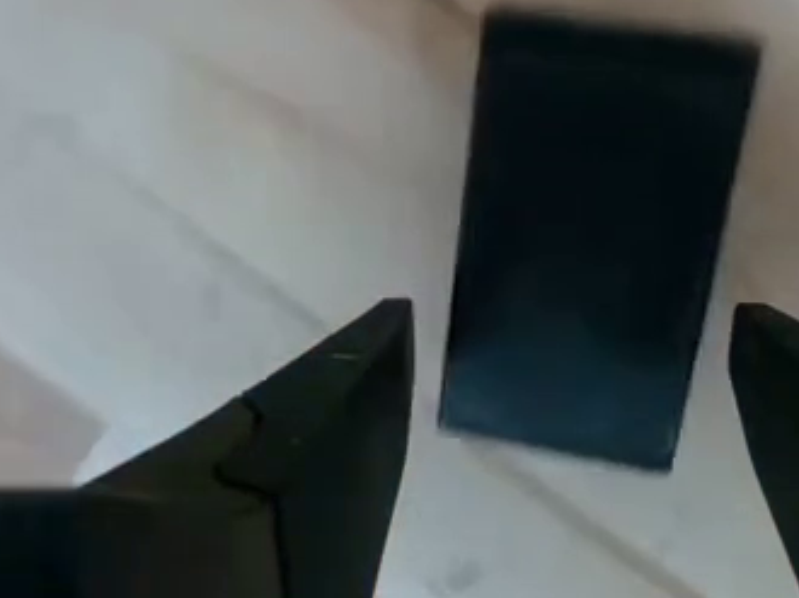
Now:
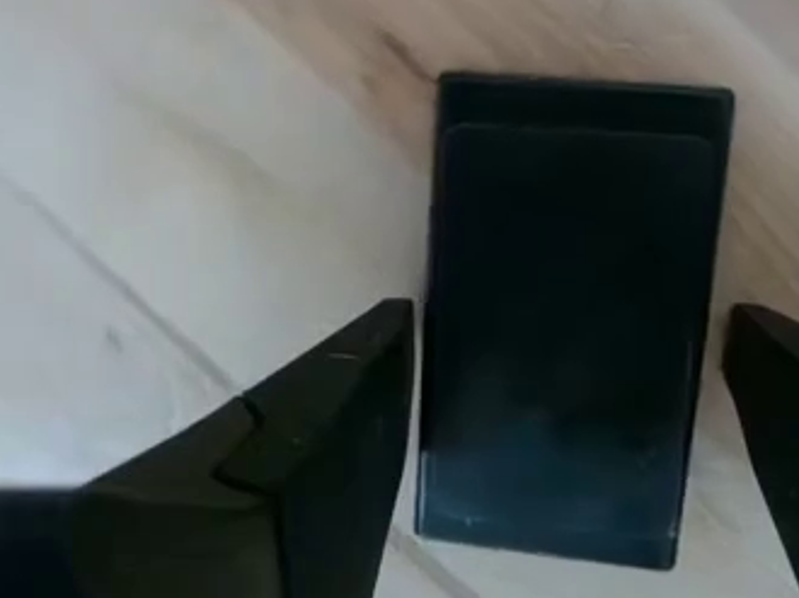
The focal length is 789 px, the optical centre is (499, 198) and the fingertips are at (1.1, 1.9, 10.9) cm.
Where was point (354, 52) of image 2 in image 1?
[400, 7]
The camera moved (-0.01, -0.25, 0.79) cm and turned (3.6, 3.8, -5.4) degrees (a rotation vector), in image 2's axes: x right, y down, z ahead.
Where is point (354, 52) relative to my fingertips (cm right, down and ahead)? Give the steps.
Match in image 1: (400, 7)
Lens distortion: small
Without the rotation = (400, 7) rotated by (-3.6, -3.8, 5.4) degrees = (364, 46)
Shift in x = 364 - 354 = 10 px
Pixels from centre = 364 - 499 = -135 px
Depth = (focal length * move right - pixels from centre * move ahead) / shift = (789 * (-0.01) - (-135) * 0.79) / 10 = (-7.89 - (-106.65)) / 10 = 98.76 / 10 = 9.9 cm
Right of the camera = (x - centre x) * depth / focal length = (354 - 499) * 9.9 / 789 = -1.8 cm
Down from the camera = (y - centre y) * depth / focal length = (52 - 198) * 9.9 / 789 = -1.8 cm
From the fingertips = (right, down, depth) - fingertips = (-1.8, -1.8, 9.9) - (1.1, 1.9, 10.9) = (-2.9, -3.7, -1.0) cm
Between the fingers? no
